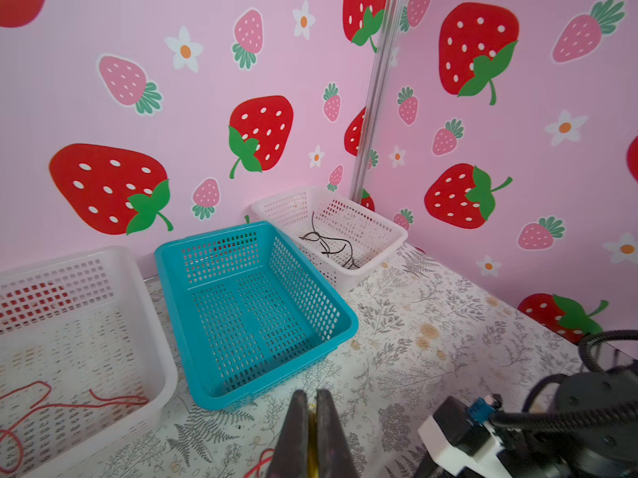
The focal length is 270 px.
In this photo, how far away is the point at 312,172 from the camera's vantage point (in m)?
0.837

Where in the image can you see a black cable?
[327, 250]

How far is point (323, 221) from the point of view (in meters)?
0.852

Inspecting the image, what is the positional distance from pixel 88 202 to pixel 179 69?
0.283 m

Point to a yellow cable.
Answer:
(312, 442)

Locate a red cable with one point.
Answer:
(89, 406)

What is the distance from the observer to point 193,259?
0.568m

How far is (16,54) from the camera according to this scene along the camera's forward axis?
36.6 cm

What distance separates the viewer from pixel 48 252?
1.561 feet

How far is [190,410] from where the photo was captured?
1.298 ft

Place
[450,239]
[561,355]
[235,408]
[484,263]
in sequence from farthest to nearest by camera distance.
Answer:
[450,239], [484,263], [561,355], [235,408]

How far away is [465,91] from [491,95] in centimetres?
6.2

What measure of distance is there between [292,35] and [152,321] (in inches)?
24.06

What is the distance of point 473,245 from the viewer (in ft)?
2.514

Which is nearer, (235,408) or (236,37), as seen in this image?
(235,408)

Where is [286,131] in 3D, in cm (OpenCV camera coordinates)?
(-8.8, -26.2, 71.3)

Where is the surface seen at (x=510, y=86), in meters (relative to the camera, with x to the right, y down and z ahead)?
(0.419, -0.312, 0.612)

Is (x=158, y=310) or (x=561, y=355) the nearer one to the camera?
(x=158, y=310)

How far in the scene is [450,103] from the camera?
0.711m

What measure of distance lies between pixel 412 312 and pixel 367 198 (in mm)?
495
